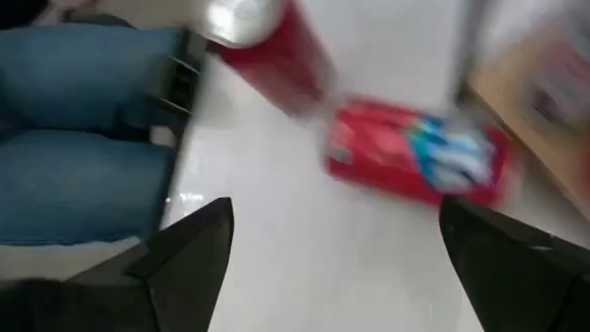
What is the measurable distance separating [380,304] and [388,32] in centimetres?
23.7

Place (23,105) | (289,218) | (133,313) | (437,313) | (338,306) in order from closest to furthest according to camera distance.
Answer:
(133,313) → (437,313) → (338,306) → (289,218) → (23,105)

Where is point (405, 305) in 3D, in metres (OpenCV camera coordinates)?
(0.086, 0.109, 0.257)

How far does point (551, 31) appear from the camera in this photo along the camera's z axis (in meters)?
0.212

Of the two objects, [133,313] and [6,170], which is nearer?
[133,313]

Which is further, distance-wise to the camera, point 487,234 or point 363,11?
point 363,11

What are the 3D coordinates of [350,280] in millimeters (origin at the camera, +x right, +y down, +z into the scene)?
(46, 95, 275)

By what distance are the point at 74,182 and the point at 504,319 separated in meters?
0.523

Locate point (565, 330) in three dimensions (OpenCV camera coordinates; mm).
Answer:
(50, 31, 60)

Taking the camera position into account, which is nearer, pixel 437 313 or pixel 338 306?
pixel 437 313

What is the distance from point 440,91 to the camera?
275mm

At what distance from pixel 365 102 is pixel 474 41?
124 millimetres

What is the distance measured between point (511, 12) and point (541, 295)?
0.927 ft

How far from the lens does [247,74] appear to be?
226 mm

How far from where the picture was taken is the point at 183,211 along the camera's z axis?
348 mm

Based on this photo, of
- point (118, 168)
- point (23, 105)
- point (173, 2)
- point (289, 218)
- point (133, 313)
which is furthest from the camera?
point (173, 2)

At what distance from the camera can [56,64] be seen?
0.485 meters

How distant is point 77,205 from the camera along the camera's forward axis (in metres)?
0.467

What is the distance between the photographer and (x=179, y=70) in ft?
1.047

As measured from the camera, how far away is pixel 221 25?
0.206 metres

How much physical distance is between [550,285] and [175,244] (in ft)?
0.253

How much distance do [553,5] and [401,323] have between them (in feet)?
0.911

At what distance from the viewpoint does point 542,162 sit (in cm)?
20.6
